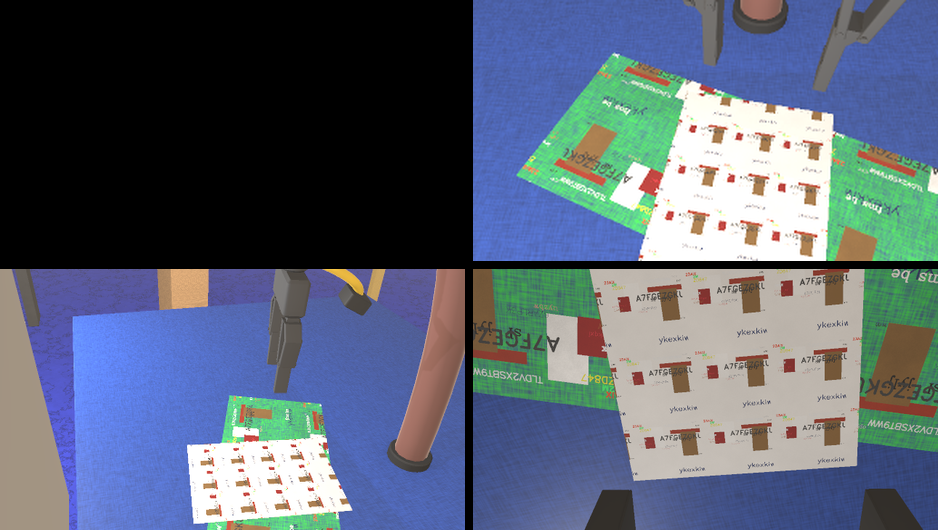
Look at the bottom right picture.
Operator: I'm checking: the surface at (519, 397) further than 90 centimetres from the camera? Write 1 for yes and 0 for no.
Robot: 0
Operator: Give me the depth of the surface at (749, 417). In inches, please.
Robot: ~15.9 inches
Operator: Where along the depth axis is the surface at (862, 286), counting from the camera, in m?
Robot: ~0.353 metres
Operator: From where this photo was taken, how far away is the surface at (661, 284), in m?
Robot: ~0.358 metres
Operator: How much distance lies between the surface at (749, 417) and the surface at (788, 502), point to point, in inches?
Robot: ~4.0 inches
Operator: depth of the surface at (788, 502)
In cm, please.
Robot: ~44.4 centimetres
